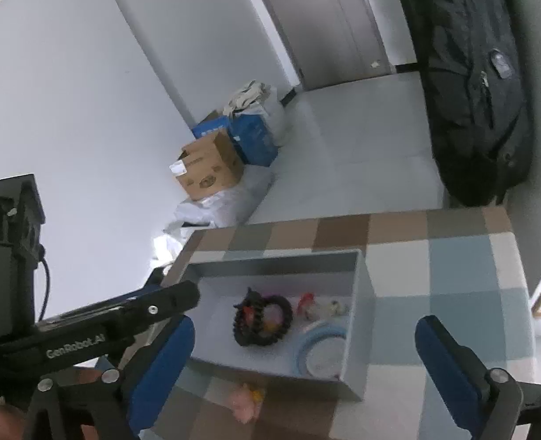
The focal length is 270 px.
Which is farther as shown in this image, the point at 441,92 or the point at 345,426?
the point at 441,92

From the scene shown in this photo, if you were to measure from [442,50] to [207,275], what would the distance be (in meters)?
0.390

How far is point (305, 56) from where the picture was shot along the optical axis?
2.109 meters

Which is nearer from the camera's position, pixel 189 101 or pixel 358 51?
pixel 189 101

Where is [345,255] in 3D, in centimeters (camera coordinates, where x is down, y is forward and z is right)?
(2.6, 19.1, 5.4)

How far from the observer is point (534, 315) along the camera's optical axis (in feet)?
0.961

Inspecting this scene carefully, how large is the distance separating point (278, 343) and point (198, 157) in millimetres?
1014

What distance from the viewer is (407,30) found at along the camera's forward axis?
1568 millimetres

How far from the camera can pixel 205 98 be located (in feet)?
4.742

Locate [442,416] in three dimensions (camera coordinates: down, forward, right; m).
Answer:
(0.129, 0.116, 0.109)

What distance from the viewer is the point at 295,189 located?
3.909 ft

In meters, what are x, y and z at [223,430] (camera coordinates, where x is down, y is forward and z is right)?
(0.177, 0.179, -0.047)

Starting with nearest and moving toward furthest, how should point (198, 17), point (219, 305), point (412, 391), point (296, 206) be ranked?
1. point (412, 391)
2. point (219, 305)
3. point (296, 206)
4. point (198, 17)

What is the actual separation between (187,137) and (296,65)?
1465 millimetres

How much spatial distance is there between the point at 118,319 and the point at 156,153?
47.20 inches

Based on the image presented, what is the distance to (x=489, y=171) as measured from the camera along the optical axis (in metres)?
0.290

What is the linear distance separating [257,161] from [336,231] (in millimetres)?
1134

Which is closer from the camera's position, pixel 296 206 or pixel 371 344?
pixel 371 344

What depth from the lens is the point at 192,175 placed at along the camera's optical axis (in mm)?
1160

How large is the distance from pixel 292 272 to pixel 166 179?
1.123m

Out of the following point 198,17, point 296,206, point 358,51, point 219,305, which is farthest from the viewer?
point 358,51

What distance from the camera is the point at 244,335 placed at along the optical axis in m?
0.224

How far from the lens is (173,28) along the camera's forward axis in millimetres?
1193
